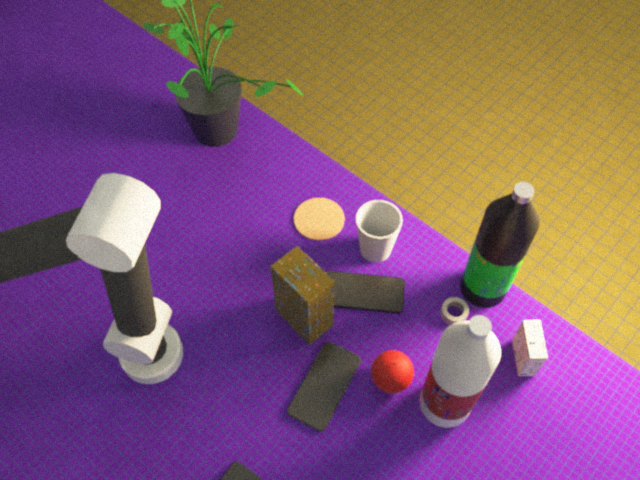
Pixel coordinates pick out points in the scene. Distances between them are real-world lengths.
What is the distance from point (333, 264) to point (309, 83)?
1.351 meters

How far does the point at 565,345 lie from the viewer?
122.4cm

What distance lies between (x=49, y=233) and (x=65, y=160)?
69.4cm

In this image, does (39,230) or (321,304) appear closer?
(39,230)

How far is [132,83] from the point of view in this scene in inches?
62.18

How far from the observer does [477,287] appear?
3.991 feet

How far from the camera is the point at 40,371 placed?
3.942ft

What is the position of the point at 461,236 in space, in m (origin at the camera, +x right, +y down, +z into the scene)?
(0.449, -0.011, 2.148)

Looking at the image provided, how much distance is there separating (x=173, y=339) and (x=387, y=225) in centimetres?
45.3

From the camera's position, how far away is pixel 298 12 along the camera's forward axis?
2.722 meters

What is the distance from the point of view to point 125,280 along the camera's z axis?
89.8 centimetres

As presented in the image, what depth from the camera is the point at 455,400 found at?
1.031m

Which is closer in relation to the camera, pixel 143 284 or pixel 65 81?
pixel 143 284

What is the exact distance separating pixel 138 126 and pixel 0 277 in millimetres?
717

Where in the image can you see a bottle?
(459, 371)

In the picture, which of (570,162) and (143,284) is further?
(570,162)

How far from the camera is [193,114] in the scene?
1366 mm

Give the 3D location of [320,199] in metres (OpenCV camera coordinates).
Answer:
(0.001, -0.083, 1.394)
